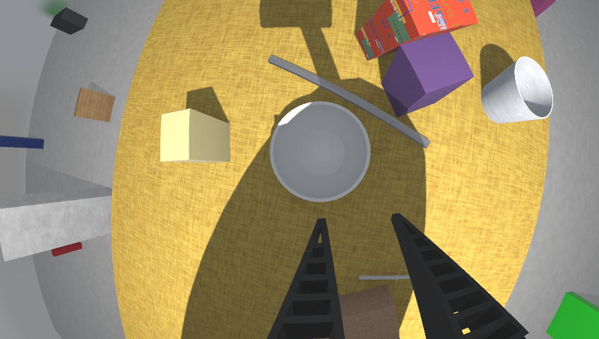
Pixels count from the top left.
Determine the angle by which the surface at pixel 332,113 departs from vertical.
32 degrees
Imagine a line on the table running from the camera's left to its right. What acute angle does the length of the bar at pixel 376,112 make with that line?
30 degrees
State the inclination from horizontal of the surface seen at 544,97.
85 degrees
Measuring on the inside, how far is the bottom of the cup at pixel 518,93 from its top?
7.9 centimeters
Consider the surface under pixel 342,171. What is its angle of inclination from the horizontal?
44 degrees
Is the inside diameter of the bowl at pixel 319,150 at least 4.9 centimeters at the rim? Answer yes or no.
Yes
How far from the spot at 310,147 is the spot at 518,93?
24.5 centimeters
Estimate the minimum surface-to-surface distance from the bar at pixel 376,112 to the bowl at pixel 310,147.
2.8 centimeters
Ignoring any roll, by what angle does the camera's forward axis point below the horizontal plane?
81 degrees
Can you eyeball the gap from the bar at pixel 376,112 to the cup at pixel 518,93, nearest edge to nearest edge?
10.2 centimeters
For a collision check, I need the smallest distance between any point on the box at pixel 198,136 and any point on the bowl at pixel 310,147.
6.3 centimeters
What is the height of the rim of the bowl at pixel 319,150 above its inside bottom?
3.0 centimeters
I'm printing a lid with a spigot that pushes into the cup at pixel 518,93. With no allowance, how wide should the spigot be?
6.9 centimeters
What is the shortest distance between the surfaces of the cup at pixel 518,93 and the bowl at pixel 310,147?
17.4 centimeters
